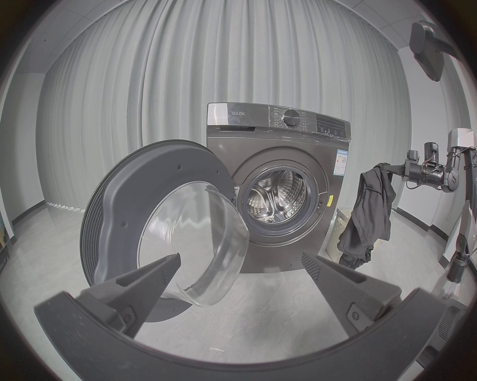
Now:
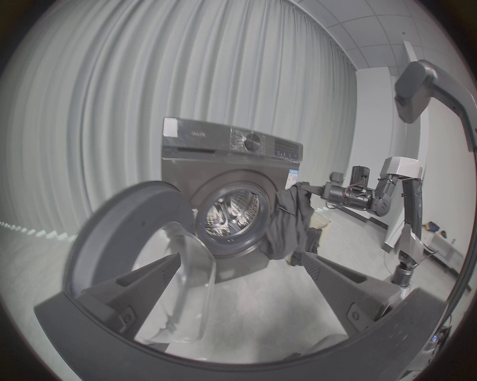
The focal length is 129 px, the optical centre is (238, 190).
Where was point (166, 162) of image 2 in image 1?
[210, 141]
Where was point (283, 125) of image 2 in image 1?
[332, 112]
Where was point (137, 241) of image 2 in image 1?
[169, 179]
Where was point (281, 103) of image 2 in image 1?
[326, 89]
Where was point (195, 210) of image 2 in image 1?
[237, 188]
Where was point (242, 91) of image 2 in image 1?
[283, 82]
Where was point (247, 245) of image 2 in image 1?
[290, 234]
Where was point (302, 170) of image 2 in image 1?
[358, 163]
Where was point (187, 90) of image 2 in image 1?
[231, 87]
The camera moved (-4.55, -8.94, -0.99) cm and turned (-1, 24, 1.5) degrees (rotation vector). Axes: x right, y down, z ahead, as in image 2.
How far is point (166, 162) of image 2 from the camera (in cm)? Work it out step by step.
Match in image 1: (210, 141)
Lens distortion: too large to triangulate
Depth ≈ 35.9 cm
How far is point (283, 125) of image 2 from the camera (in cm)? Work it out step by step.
Match in image 1: (332, 112)
Lens distortion: too large to triangulate
Depth ≈ 109.9 cm
